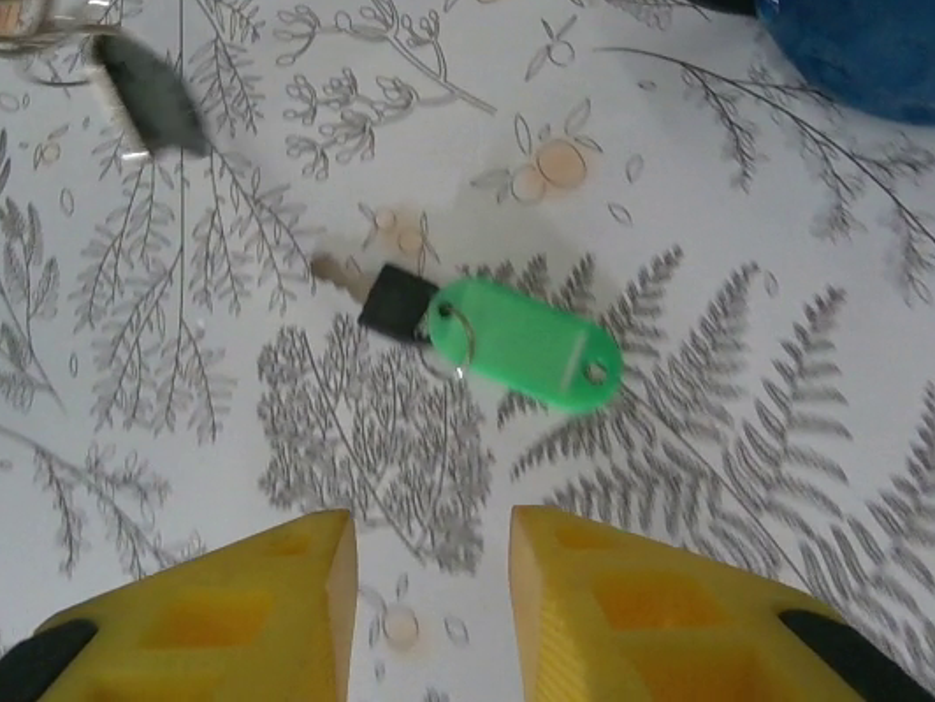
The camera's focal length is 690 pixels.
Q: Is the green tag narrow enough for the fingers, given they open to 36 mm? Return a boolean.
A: True
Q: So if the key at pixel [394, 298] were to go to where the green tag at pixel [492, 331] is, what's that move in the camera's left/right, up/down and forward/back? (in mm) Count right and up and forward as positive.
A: [24, -8, -8]
